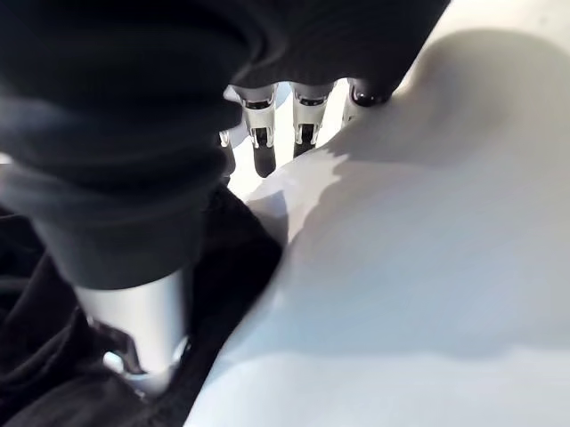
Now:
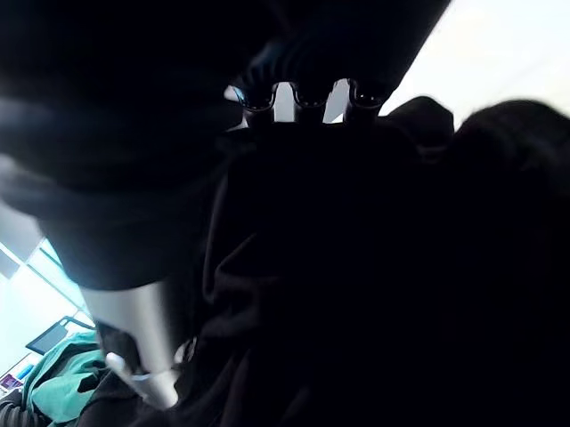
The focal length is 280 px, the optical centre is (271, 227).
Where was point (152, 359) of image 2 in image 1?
moved
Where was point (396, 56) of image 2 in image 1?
on the gripper
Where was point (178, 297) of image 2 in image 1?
on the gripper
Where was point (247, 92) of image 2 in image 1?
on the gripper
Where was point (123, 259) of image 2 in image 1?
on the gripper
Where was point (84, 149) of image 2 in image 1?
on the gripper
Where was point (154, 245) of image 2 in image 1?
on the gripper
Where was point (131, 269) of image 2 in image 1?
on the gripper
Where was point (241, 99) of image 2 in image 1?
on the gripper
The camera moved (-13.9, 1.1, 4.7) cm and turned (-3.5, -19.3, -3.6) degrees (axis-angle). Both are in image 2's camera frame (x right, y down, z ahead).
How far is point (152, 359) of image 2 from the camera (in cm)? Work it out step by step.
In image 1: it moved, so can't triangulate
Depth by eye ≈ 8.3 cm
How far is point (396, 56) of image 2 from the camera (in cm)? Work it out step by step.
In image 1: it moves with the camera, so can't triangulate
Depth by eye ≈ 7.5 cm
